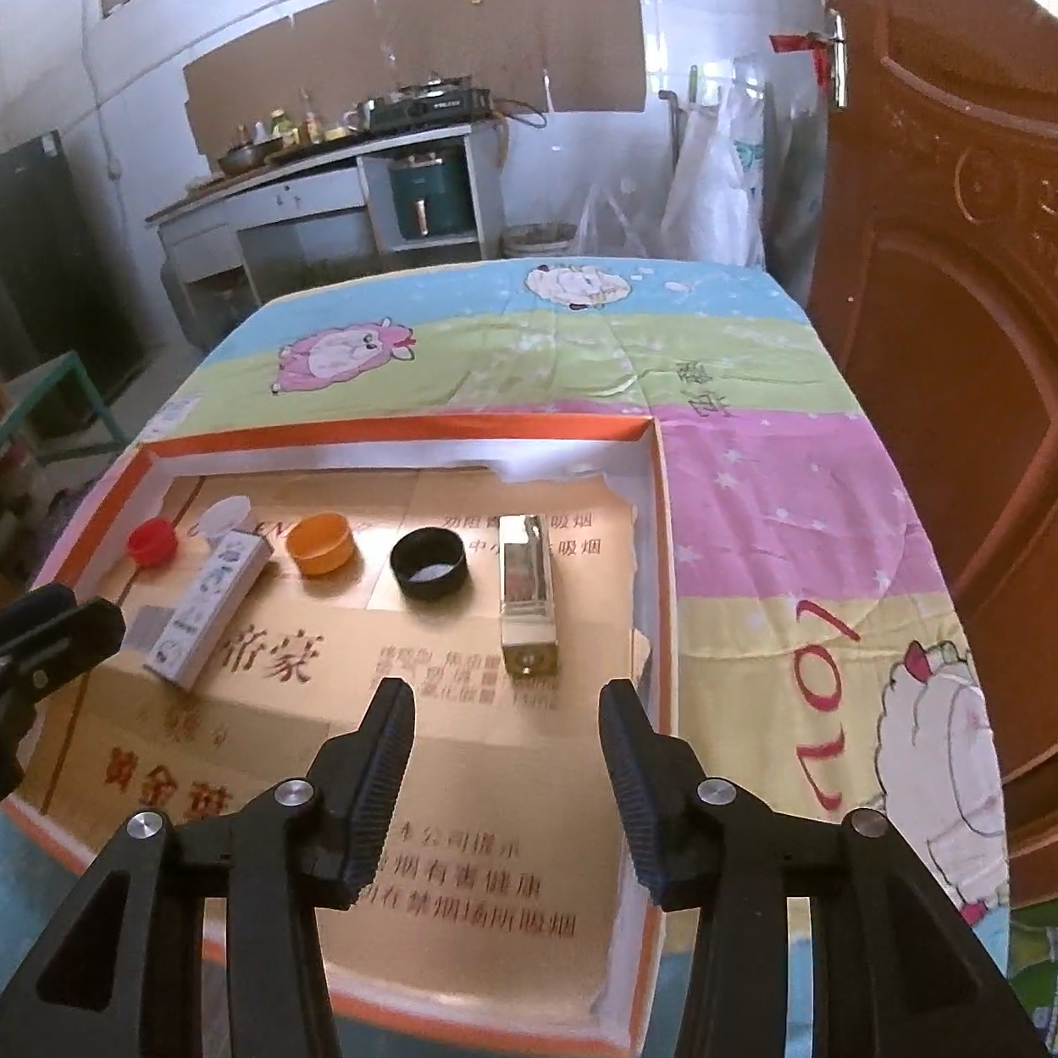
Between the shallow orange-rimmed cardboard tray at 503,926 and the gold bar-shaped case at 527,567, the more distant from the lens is the gold bar-shaped case.
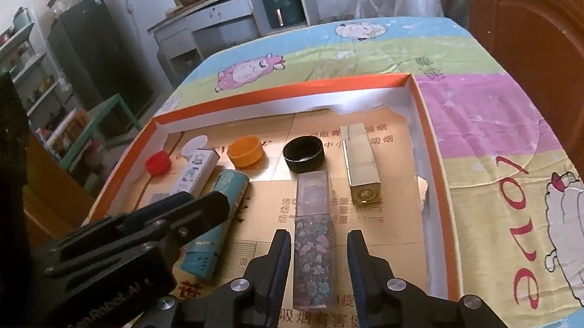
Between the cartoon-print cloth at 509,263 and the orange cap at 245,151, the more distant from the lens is the orange cap.
